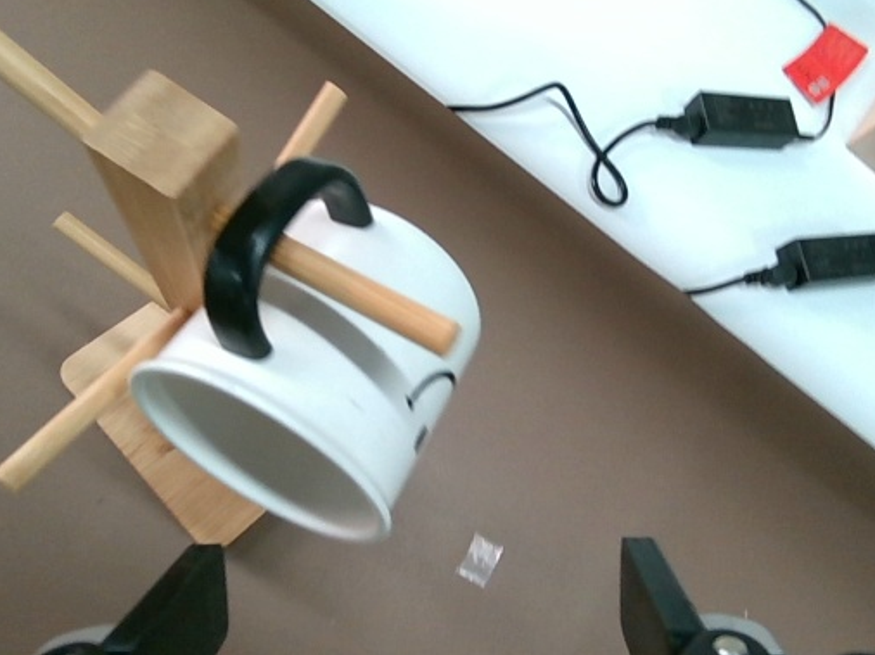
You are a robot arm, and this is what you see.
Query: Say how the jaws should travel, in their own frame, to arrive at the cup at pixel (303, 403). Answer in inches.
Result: left 1.4 inches / up 1.3 inches / forward 0.9 inches
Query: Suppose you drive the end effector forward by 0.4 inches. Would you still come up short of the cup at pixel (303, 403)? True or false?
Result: true
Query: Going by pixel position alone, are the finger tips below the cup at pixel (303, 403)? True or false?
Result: true
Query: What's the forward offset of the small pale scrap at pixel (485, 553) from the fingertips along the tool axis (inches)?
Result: 11.7 inches
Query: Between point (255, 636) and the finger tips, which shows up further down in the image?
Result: point (255, 636)
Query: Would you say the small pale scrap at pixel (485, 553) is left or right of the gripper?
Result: right
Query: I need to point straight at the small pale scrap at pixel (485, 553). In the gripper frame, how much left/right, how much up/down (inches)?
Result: right 0.8 inches / down 5.6 inches
